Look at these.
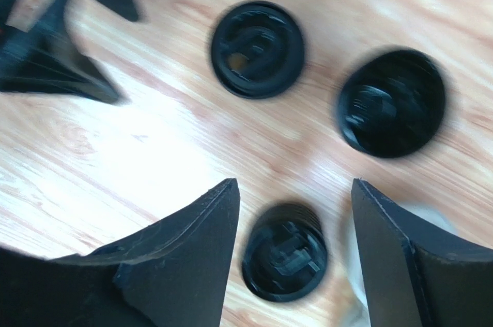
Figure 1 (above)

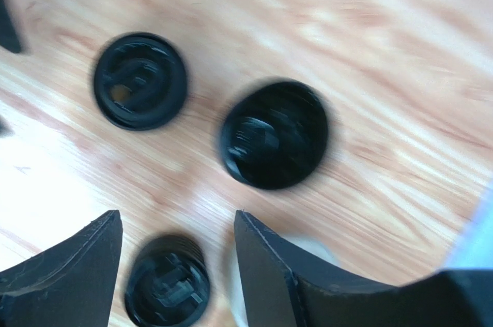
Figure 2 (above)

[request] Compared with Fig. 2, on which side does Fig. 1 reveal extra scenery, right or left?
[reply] left
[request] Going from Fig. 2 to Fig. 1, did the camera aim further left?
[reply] yes
